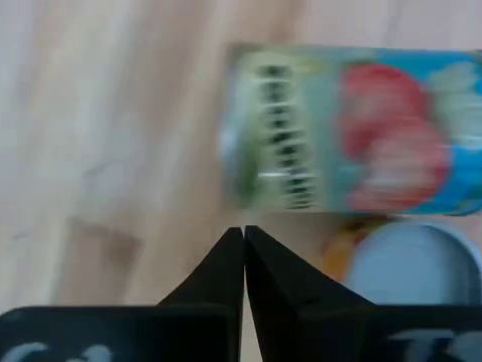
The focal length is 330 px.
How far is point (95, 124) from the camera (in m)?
0.16
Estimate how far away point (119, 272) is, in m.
0.17
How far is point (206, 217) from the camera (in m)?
0.17
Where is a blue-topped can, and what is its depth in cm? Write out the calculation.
Location: (367, 130)
Edges: (373, 211), (377, 49)
Size in the image = sqrt((377 - 373)^2 + (211 - 49)^2) = 162 px
True size: about 5.6 cm
Depth = focal length * true size / size in the image = 330 * 5.6 / 162 = 11.4 cm
